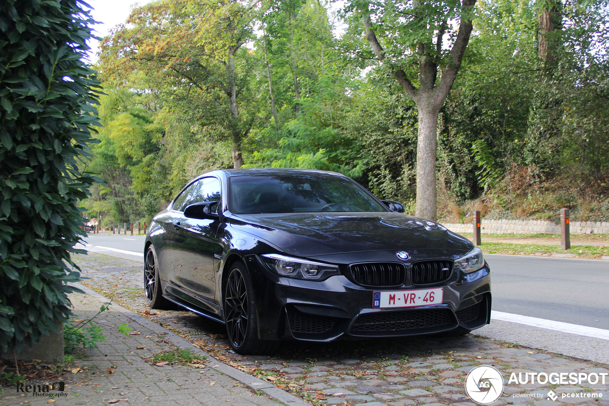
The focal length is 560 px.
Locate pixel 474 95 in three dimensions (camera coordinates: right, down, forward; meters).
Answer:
(6.85, -4.31, 22.52)

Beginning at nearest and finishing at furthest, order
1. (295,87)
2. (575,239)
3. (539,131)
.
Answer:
(575,239)
(539,131)
(295,87)

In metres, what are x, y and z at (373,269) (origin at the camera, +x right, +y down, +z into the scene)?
(0.51, 0.49, 4.14)

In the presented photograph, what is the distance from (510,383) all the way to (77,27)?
3.67 meters

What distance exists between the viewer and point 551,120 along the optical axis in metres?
19.9

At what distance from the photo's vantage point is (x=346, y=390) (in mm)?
3576

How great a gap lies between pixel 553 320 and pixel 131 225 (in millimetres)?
66195

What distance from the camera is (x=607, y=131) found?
17.9 metres

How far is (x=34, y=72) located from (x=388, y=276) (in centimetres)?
277

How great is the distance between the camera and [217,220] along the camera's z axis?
5.23 metres

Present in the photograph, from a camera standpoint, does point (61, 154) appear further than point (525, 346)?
No

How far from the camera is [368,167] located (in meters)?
26.1

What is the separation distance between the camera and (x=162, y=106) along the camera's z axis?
43906 mm

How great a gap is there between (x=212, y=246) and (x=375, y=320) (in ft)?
5.66

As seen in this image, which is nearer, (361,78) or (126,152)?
(361,78)

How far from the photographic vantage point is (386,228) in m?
4.71

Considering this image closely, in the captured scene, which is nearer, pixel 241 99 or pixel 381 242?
pixel 381 242

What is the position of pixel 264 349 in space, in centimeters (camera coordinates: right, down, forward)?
(-32, 116, 444)

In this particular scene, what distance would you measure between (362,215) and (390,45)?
1402 cm

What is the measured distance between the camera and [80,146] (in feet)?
12.3

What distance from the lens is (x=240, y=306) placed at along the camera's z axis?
4559mm

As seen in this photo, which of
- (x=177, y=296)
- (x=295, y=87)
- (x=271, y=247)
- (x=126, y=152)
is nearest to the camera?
(x=271, y=247)

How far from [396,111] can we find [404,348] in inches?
833
